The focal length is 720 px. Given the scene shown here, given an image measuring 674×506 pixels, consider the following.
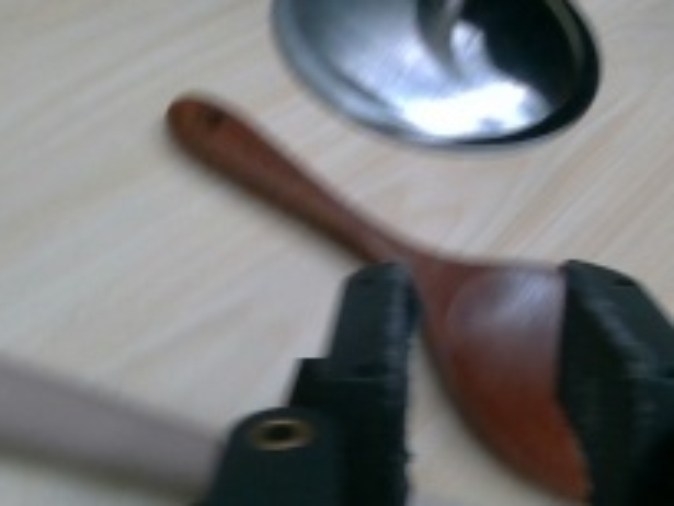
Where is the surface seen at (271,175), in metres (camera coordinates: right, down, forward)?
(-0.021, -0.026, 0.249)

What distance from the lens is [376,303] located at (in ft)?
0.312

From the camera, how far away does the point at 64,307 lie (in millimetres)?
228

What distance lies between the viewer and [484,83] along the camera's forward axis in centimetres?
29.8

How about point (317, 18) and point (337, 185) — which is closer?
point (337, 185)

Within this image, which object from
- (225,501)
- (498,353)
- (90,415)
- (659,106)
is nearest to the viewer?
(225,501)

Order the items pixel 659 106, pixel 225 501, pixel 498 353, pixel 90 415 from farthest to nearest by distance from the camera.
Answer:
pixel 659 106 > pixel 498 353 > pixel 90 415 > pixel 225 501

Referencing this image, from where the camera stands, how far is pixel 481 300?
22.4cm

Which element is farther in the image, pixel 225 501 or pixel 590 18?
pixel 590 18

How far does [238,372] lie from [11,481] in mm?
65

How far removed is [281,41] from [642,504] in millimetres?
260

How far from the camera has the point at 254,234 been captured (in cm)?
24.9

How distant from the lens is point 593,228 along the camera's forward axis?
26.6 centimetres

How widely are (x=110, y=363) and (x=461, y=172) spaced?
0.468 ft

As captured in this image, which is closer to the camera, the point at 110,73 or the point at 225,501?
the point at 225,501

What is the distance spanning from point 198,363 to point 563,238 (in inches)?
5.45

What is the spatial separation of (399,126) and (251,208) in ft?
0.225

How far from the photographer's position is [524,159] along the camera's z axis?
0.282 meters

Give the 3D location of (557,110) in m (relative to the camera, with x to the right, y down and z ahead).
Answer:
(0.094, -0.061, 0.296)

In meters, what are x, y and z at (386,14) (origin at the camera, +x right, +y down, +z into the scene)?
(0.022, -0.103, 0.313)

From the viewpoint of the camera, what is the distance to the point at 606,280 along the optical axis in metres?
0.097

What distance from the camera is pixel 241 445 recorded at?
0.234 feet

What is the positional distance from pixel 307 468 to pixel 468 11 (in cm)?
29.2
